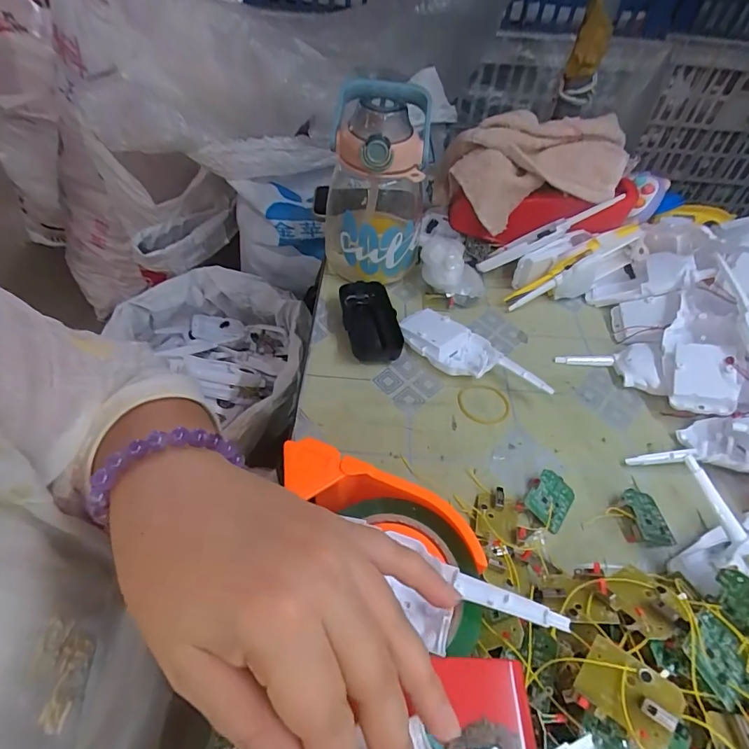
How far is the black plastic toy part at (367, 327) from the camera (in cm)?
46.7
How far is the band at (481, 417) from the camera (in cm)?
41.5
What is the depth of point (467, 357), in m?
0.429
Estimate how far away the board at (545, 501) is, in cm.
34.9
